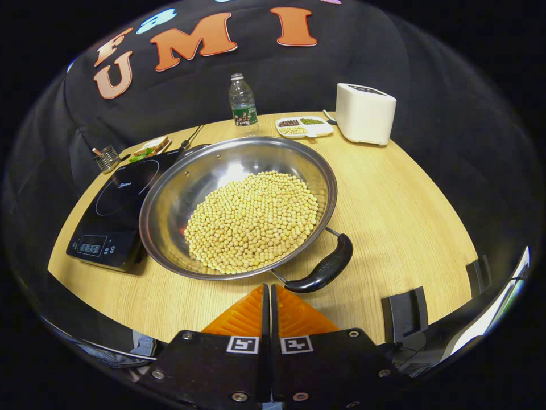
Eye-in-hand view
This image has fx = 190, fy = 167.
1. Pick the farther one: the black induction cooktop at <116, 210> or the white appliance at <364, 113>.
The white appliance.
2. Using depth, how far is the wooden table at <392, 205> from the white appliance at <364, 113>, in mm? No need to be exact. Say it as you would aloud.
Two hundred fifty-three millimetres.
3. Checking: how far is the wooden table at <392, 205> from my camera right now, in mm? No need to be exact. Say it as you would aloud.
Two hundred sixty-two millimetres.
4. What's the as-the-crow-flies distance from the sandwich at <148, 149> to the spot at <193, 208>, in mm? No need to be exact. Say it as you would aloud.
Three hundred eighty-three millimetres.
